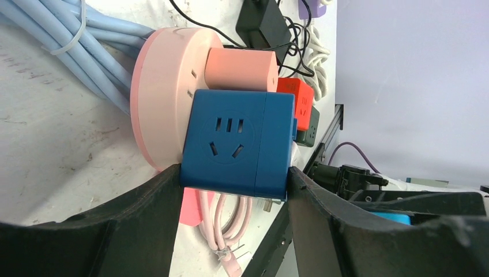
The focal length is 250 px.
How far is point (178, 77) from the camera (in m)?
0.125
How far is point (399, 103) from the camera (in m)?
0.696
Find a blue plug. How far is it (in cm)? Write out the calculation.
Pixel: (240, 132)
Endpoints: (187, 134), (290, 147)
Apparent size = sqrt((290 - 187)^2 + (147 - 134)^2) = 104 px
Real size ≈ 5.6 cm
Distance from the camera = focal length * real size / apparent size = 250 * 5.6 / 104 = 13.5 cm
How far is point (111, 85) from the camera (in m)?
0.143
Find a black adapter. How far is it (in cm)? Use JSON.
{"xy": [262, 30], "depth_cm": 25.5}
